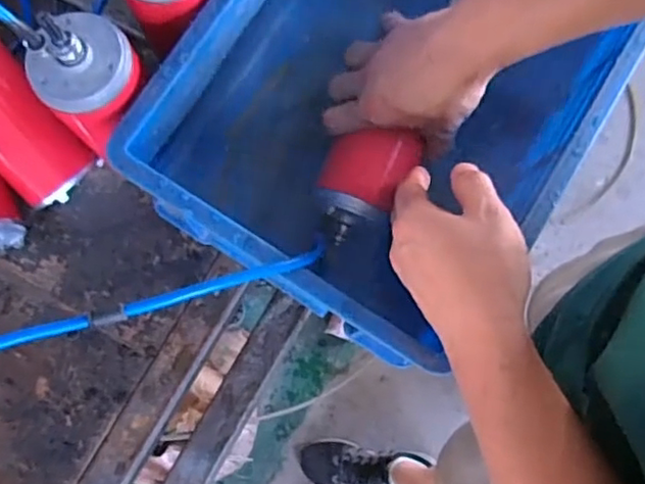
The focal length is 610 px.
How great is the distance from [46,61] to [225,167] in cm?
16.5

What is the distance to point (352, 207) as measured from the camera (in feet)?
1.643

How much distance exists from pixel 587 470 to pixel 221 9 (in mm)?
392

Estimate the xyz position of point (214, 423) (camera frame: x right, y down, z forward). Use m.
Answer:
(-0.097, 0.163, 0.534)

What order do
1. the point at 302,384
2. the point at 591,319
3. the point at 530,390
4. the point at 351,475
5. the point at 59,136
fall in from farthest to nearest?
the point at 302,384, the point at 351,475, the point at 59,136, the point at 591,319, the point at 530,390

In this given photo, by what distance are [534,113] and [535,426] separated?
1.117 feet

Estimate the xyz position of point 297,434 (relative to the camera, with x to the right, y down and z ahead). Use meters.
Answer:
(-0.054, 0.411, 1.274)

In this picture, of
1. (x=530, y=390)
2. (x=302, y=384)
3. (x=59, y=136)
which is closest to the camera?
(x=530, y=390)

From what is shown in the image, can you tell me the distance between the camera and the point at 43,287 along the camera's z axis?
0.562 metres

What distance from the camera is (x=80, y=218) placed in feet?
1.894

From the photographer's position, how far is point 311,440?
126.6 cm

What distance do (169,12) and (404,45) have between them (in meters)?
0.179

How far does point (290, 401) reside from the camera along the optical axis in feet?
4.234

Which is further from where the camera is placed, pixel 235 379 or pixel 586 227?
pixel 586 227

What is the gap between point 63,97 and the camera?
1.373ft

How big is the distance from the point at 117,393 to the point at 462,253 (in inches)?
13.78

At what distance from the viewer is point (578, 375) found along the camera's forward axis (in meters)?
0.404

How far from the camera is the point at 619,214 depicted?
1402 mm

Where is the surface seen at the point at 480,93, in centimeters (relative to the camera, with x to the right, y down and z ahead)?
(11.7, -11.0, 46.0)

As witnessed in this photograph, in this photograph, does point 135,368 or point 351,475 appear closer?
point 135,368

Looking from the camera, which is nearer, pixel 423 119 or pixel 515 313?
pixel 515 313

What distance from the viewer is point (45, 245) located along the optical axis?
572 millimetres

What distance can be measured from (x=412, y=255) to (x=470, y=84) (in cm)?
14.9
